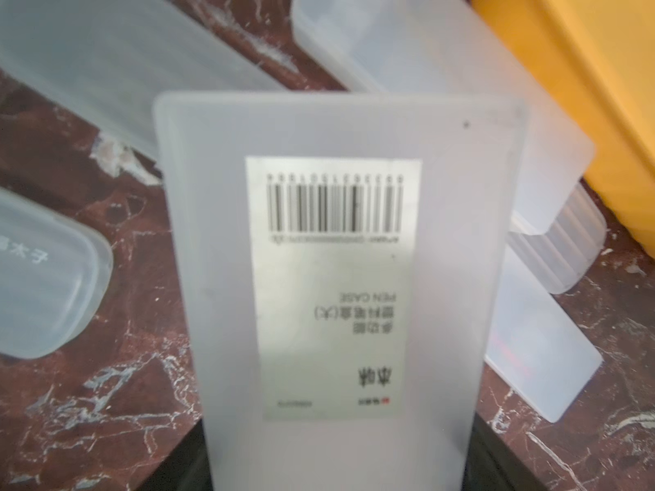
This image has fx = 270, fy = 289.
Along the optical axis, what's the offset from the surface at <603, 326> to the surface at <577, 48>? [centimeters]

About -11.1 cm

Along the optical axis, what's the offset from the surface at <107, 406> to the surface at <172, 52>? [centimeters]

About -2.6 cm

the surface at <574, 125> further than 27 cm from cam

No

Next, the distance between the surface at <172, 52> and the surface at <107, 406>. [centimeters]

About 21.2 cm

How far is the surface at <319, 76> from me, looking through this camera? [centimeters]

About 18.5 cm

